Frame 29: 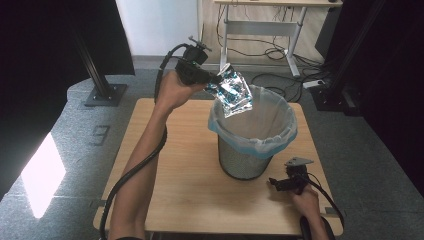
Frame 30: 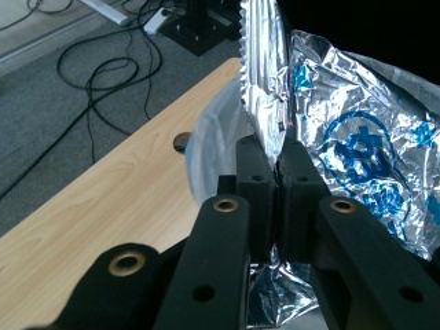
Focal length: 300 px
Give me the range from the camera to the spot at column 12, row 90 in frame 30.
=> roughly 4.8 ft
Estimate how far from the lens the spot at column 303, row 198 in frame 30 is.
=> roughly 0.3 ft
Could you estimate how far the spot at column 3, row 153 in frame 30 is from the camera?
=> roughly 4.2 ft
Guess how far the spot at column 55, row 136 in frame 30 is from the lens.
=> roughly 4.4 ft
